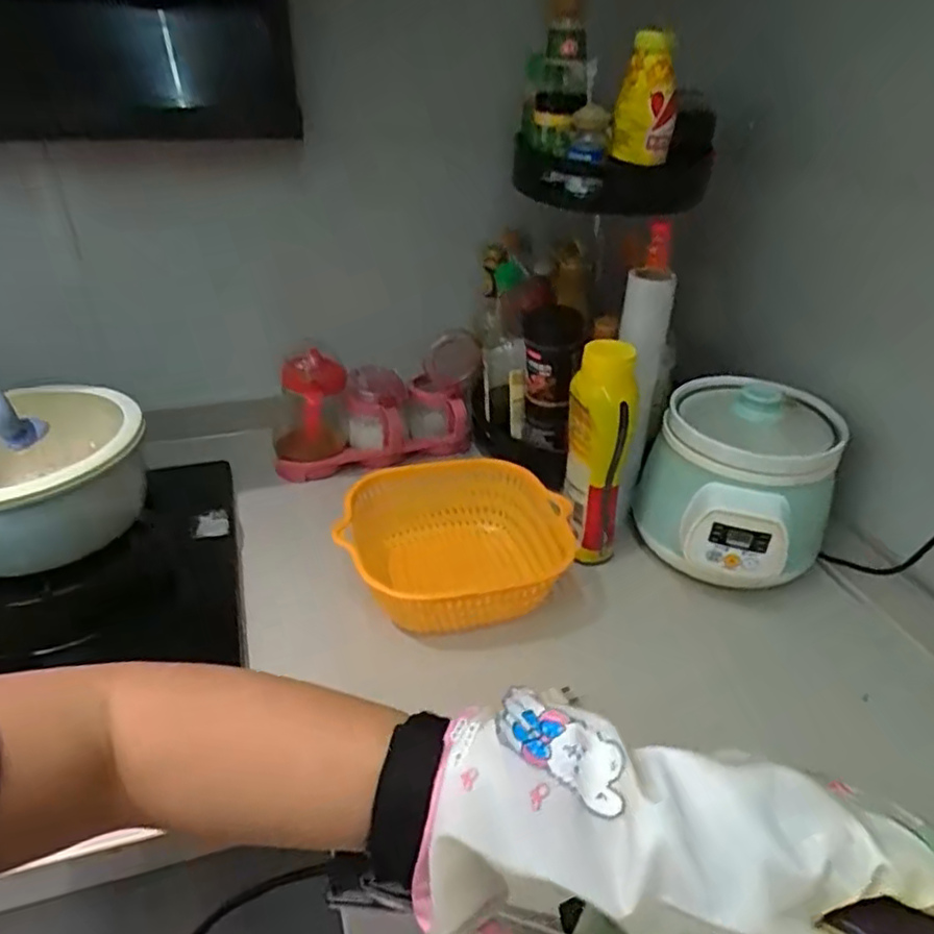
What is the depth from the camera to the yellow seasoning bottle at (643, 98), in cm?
69.3
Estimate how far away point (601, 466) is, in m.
0.73
